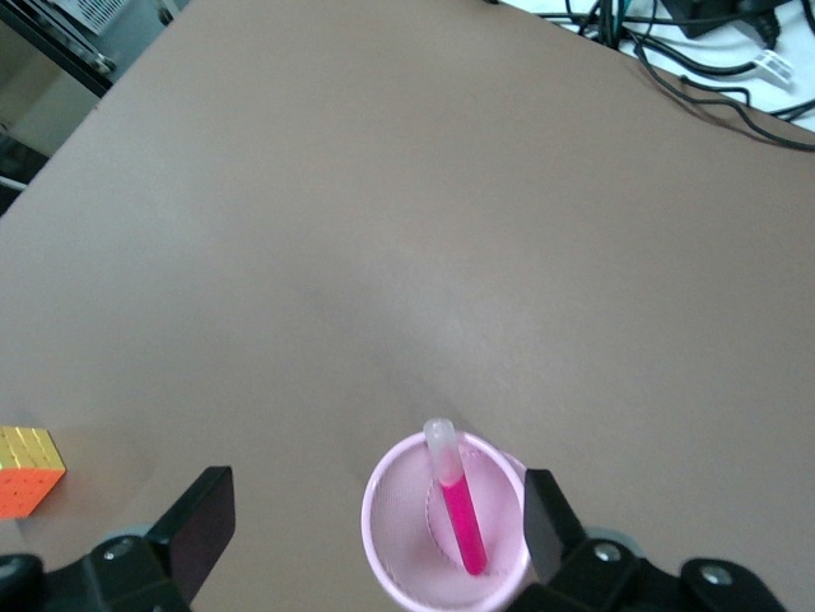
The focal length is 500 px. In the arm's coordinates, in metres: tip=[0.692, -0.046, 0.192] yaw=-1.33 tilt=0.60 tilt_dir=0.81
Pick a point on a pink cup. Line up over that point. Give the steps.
Pink cup: at (409, 538)
Going straight down, the gripper lands at: (471, 507)
Gap right in the picture ≈ -0.046 m
Gap up in the picture ≈ -0.016 m
Picture right, in the arm's axes = (cos(yaw), sin(yaw)) = (cos(-1.33), sin(-1.33)) = (0.238, -0.971)
Picture up, in the arm's axes = (-sin(yaw), cos(yaw)) = (0.971, 0.238)
Move = gap right × picture right + gap up × picture up = -0.046 × (0.238, -0.971) + (-0.016) × (0.971, 0.238) = (-0.026, 0.041) m
New position = tip + move = (0.692, -0.046) + (-0.026, 0.041) = (0.666, -0.005) m
Length of the move = √((-0.026)² + 0.041²) = 0.049 m
Lined up before moving (within 0.02 m)? 0.049 ≥ 0.02, so no
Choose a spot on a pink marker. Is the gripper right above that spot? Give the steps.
Pink marker: at (442, 440)
Going straight down, the gripper lands at: (471, 507)
Gap right in the picture ≈ -0.002 m
Gap up in the picture ≈ 0.029 m
Picture right, in the arm's axes = (cos(yaw), sin(yaw)) = (cos(-1.33), sin(-1.33)) = (0.238, -0.971)
Picture up, in the arm's axes = (-sin(yaw), cos(yaw)) = (0.971, 0.238)
Move = gap right × picture right + gap up × picture up = -0.002 × (0.238, -0.971) + 0.029 × (0.971, 0.238) = (0.028, 0.009) m
New position = tip + move = (0.692, -0.046) + (0.028, 0.009) = (0.720, -0.037) m
Length of the move = √(0.028² + 0.009²) = 0.029 m
Lined up (within 0.02 m)? 0.029 ≥ 0.02, so no
